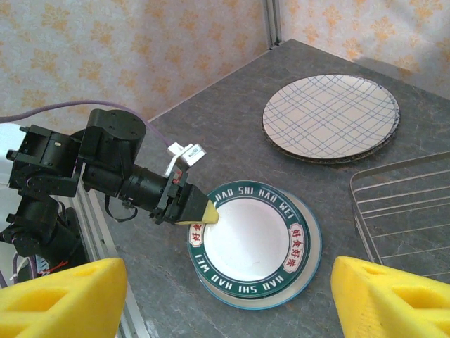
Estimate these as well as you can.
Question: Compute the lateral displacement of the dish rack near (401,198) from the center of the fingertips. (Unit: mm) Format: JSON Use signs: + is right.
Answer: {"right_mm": 281}

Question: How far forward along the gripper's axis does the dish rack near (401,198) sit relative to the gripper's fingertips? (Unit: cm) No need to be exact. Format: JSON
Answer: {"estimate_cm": 31}

